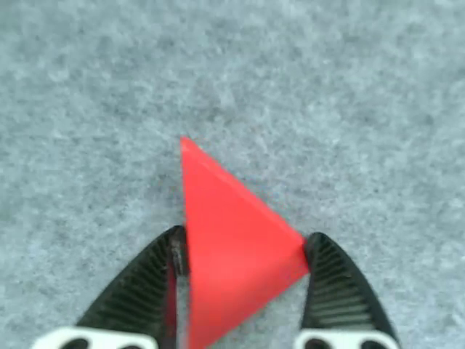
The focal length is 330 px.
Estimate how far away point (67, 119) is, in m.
0.11
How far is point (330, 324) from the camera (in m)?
0.08
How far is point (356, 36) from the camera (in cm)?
9.8
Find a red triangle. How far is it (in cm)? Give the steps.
Position in the image: (245, 254)
Opposite edges: (187, 243), (303, 239)
Apparent size = sqrt((303 - 187)^2 + (243 - 239)^2) = 116 px
Physical size ≈ 4.0 cm
Distance = focal length * physical size / apparent size = 330 * 4.0 / 116 = 11.4 cm
